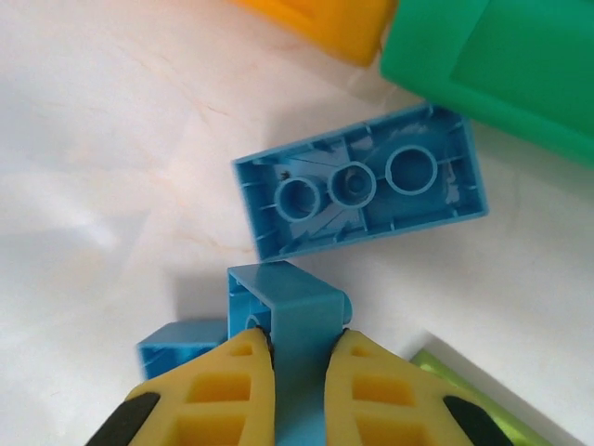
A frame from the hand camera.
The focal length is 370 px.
<question>Estimate depth: the spot at (312, 88). Measure in centimetres.</question>
<answer>11.9</answer>
<question>How far is the small light-blue brick at (297, 321) from where the picture was taken (centimetres)?</question>
<answer>8.3</answer>
<question>What's the z-distance of the upside-down blue brick at (362, 190) from the camera (centimetres)?</question>
<answer>10.0</answer>
<question>Please tell me the depth of the spot at (412, 388) as seen from the camera. Measure in centimetres.</question>
<answer>6.8</answer>
